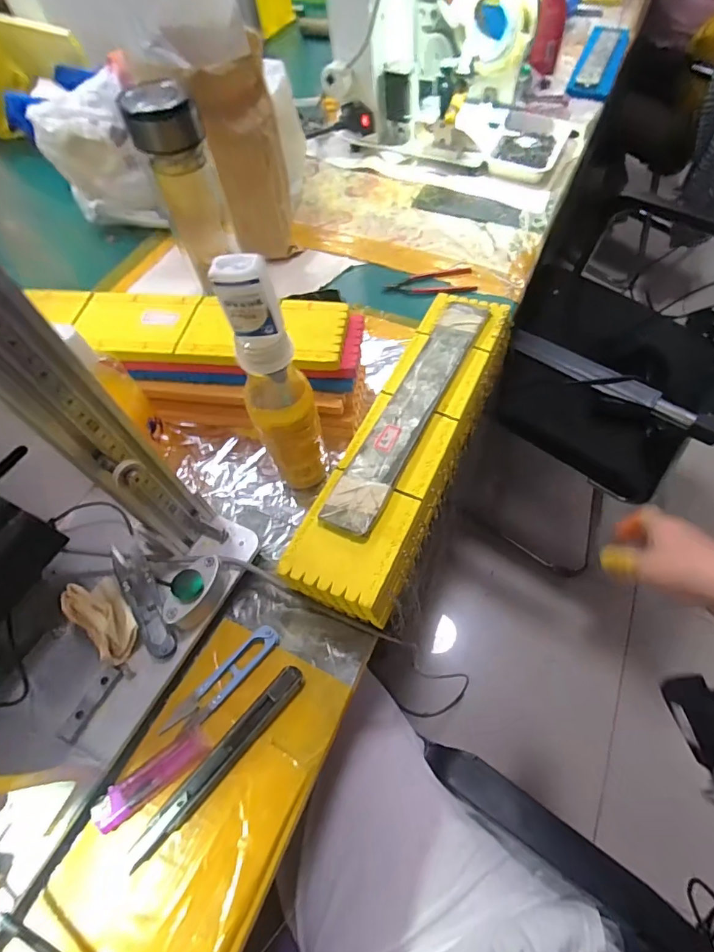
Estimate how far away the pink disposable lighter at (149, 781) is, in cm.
31.5
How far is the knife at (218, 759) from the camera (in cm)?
32.4
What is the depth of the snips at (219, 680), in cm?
34.7
